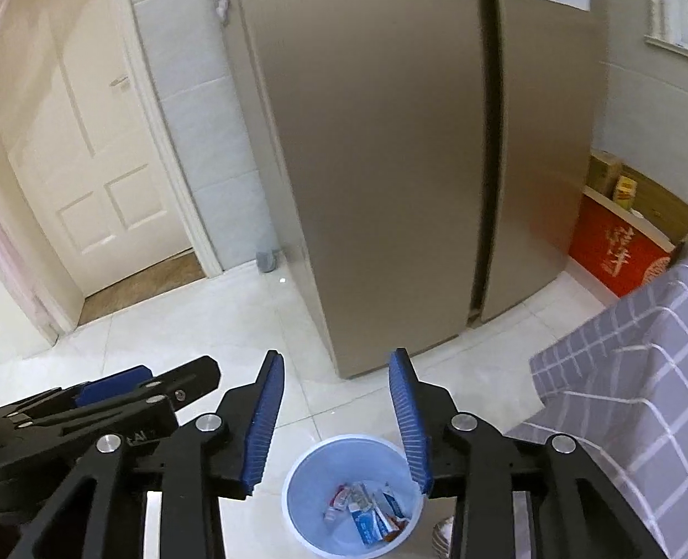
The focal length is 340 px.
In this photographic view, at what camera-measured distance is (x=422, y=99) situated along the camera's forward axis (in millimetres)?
531

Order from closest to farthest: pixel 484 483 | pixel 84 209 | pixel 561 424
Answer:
1. pixel 484 483
2. pixel 561 424
3. pixel 84 209

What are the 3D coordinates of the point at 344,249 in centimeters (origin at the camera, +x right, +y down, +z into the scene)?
(0.1, -6.0, 67.3)

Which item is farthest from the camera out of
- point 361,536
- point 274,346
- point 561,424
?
point 274,346

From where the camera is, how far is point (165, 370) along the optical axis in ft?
3.590

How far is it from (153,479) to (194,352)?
1.212 m

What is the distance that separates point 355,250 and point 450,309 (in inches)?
15.40

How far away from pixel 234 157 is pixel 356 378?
91.3cm

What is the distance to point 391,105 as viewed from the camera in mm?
523

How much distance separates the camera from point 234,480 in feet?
0.209

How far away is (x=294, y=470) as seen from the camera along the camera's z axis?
0.543 meters

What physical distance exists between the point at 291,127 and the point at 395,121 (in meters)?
0.182

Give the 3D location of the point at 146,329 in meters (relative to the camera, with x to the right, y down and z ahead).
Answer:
(-0.840, 0.217, 1.270)

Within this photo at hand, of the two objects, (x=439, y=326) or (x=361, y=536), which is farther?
(x=439, y=326)

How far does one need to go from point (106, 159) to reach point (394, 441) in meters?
1.575

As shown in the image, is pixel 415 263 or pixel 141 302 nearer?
pixel 415 263

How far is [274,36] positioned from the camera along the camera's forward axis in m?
0.398

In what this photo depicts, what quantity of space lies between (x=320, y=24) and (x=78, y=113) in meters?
1.312

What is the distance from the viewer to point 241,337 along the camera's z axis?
1.170m

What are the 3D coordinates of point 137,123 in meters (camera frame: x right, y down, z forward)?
(-0.879, -0.663, 1.149)

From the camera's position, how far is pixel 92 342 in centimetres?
126.0

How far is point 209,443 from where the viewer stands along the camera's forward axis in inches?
2.80

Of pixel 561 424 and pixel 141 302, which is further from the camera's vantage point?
pixel 141 302
